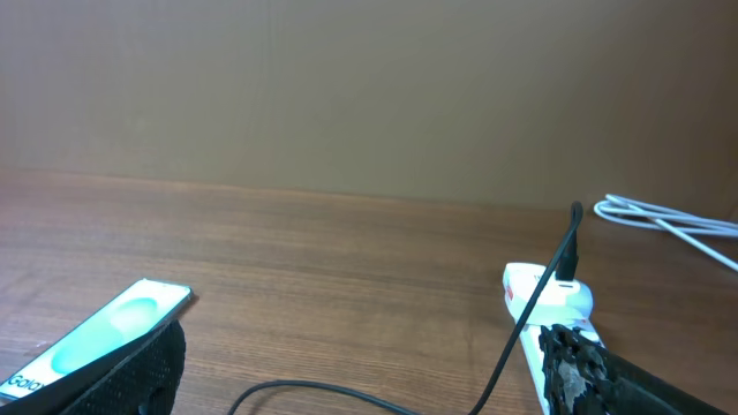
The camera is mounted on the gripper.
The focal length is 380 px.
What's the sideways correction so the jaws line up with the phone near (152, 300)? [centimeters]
That's 21.3 centimeters to the left.

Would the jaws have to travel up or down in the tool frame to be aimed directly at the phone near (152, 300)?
Shift down.

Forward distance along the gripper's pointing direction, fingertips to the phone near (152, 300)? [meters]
About 0.224 meters along the axis.

